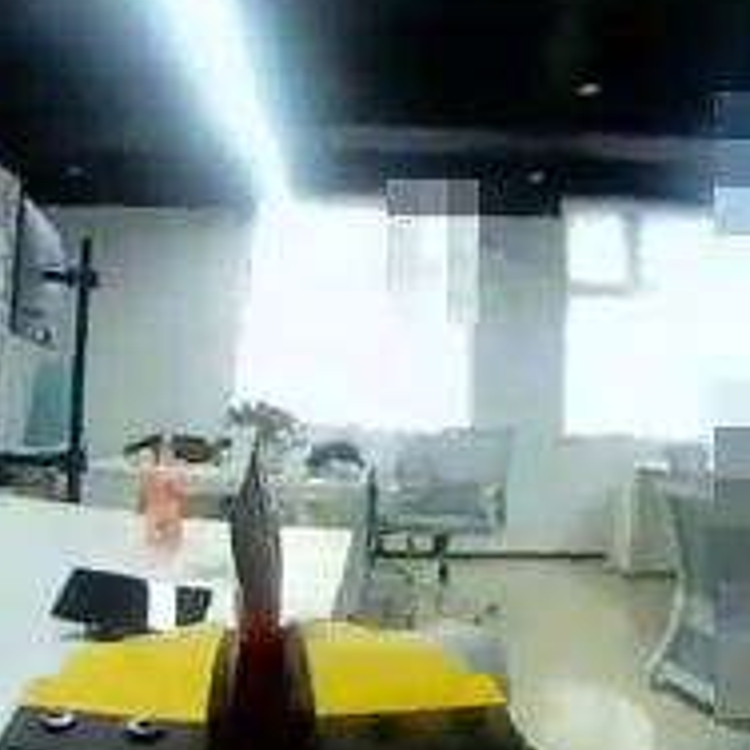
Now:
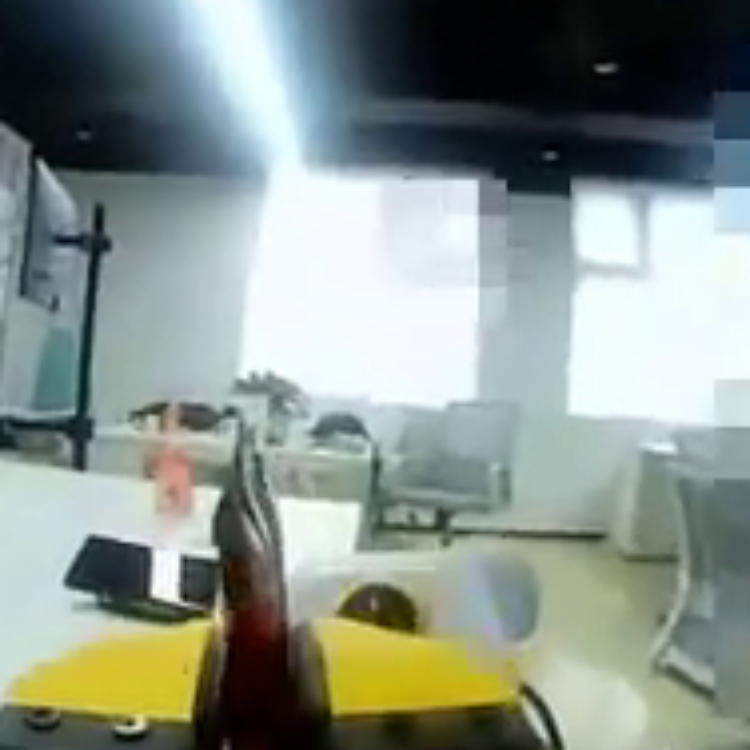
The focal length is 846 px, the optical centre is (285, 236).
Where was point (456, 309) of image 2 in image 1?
[448, 332]
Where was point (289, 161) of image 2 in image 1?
[277, 191]
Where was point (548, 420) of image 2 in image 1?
[543, 442]
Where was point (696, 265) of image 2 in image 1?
[686, 279]
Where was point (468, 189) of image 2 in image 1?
[458, 213]
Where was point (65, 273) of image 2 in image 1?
[56, 308]
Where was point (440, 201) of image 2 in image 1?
[430, 226]
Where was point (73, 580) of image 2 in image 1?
[62, 611]
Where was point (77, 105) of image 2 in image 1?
[67, 140]
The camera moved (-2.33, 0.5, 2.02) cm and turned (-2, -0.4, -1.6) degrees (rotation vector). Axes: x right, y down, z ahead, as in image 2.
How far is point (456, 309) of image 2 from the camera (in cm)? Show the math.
In image 1: (448, 332)
Lens distortion: small
With the camera's turn undone = (448, 332) rotated by (2, 0.4, 1.6) degrees = (451, 307)
Parallax in x = 451 − 456 = -5 px, too small to triangulate
Estimated depth ≈ 500.0 cm
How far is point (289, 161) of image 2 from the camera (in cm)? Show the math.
In image 1: (277, 191)
Lens distortion: small
With the camera's turn undone = (277, 191) rotated by (2, 0.4, 1.6) degrees = (285, 161)
Parallax in x = 285 − 289 = -4 px, too small to triangulate
Estimated depth ≈ 539.5 cm
